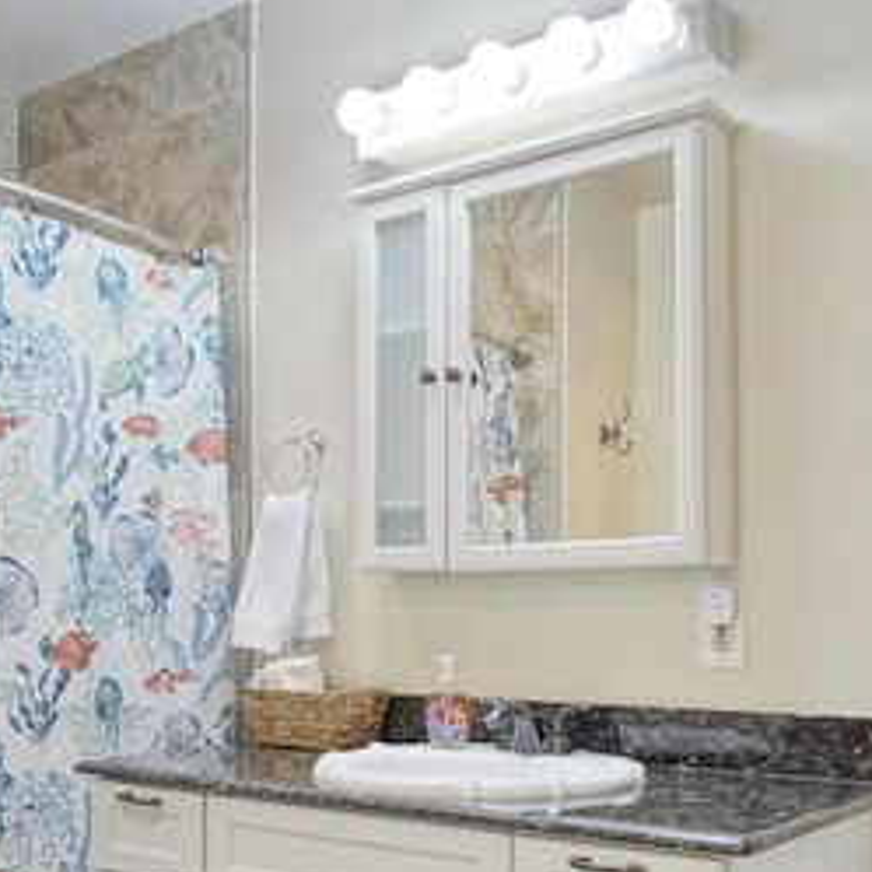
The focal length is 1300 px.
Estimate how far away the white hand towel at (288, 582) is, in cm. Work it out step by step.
Edges: (281, 492), (281, 655)
Actual size: about 33.4 cm
Apparent size = 655 - 492 = 163 px
Distance = focal length * actual size / apparent size = 1300 * 33.4 / 163 = 266.4 cm
